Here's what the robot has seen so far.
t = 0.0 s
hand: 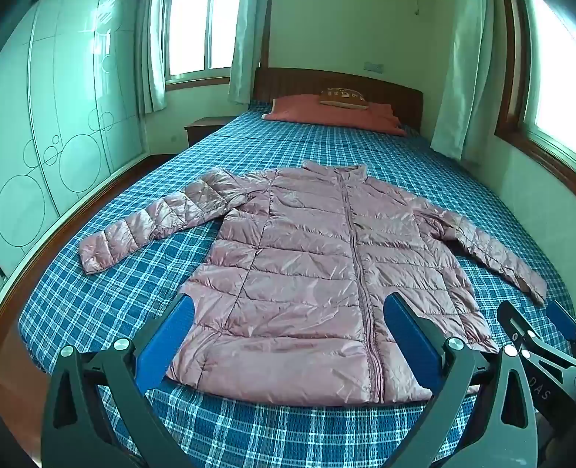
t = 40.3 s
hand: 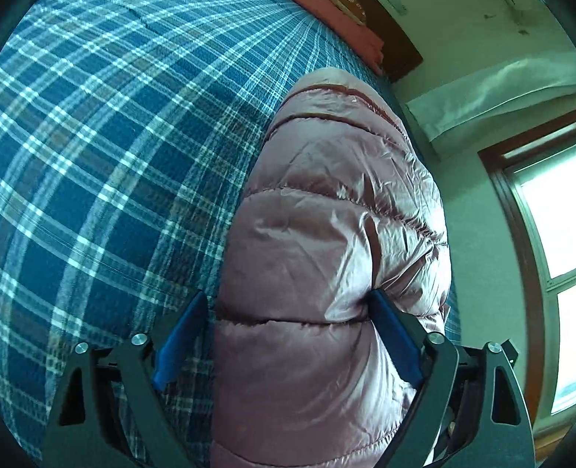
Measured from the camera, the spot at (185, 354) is 8 centimeters away.
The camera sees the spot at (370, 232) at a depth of 10 centimeters.
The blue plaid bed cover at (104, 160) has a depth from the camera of 9 centimeters.
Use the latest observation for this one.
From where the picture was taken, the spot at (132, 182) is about 10 centimeters away.
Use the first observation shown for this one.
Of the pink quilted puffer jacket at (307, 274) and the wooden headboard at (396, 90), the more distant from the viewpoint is the wooden headboard.
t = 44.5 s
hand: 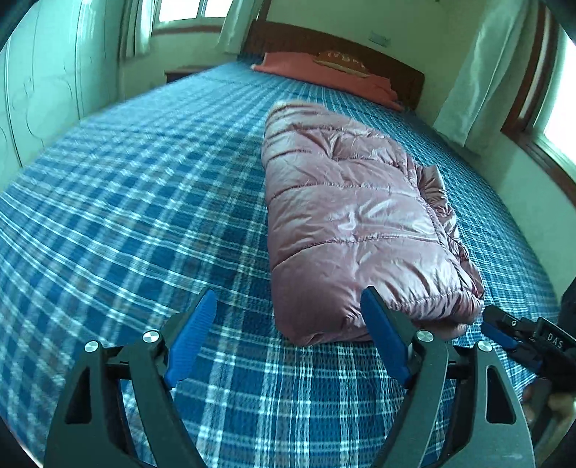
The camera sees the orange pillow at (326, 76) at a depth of 111 centimeters.
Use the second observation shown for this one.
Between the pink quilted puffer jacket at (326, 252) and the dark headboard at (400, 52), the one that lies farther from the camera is the dark headboard.
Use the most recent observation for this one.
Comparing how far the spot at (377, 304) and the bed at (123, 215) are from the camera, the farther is the bed at (123, 215).
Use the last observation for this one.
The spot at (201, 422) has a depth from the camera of 11 centimeters.
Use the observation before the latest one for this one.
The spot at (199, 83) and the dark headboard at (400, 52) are 176 centimeters apart.
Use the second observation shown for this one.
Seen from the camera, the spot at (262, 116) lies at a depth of 19 centimeters.
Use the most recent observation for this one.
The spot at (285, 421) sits 12 centimeters from the camera.
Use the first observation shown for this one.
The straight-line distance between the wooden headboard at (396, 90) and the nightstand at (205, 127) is 164 centimeters.
